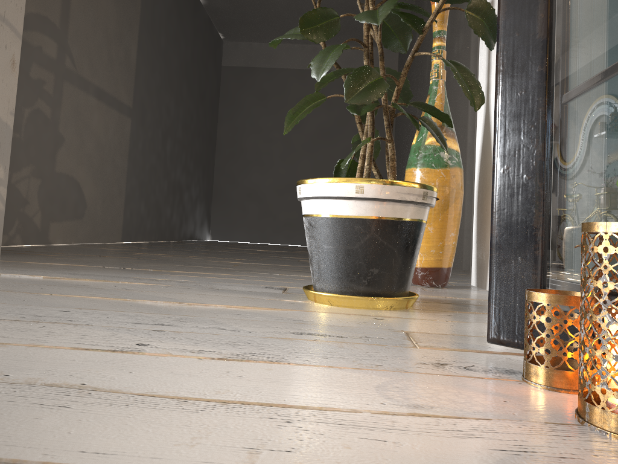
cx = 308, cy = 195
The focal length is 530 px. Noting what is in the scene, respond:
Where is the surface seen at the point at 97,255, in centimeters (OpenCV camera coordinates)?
(-105, 30, 264)

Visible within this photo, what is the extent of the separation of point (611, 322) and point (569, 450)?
0.12m

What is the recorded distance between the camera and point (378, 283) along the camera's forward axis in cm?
123

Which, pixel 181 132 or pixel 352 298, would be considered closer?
pixel 352 298

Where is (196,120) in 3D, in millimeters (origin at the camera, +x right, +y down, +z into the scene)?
(-1431, -952, 6790)

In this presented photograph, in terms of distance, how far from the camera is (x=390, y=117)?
1.38m

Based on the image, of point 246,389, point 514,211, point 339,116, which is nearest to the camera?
point 246,389

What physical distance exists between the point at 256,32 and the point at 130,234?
4001 millimetres

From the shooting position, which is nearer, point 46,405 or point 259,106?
point 46,405

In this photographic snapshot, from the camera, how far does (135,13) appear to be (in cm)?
464

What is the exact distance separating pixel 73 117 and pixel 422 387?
11.9 ft

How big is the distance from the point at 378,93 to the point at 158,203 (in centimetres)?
461

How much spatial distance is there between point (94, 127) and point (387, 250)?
11.0ft

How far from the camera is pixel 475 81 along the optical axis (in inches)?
49.0

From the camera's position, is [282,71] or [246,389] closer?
[246,389]

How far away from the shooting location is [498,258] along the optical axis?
82cm

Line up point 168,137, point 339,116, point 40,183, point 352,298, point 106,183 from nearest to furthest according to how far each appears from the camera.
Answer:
point 352,298 → point 40,183 → point 106,183 → point 168,137 → point 339,116

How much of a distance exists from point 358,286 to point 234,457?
0.87 meters

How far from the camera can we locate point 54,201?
3.47 meters

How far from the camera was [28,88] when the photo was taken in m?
3.12

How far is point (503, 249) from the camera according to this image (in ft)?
2.68

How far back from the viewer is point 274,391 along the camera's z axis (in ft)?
1.79

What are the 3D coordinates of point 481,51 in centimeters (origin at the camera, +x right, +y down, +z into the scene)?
(70, -58, 216)
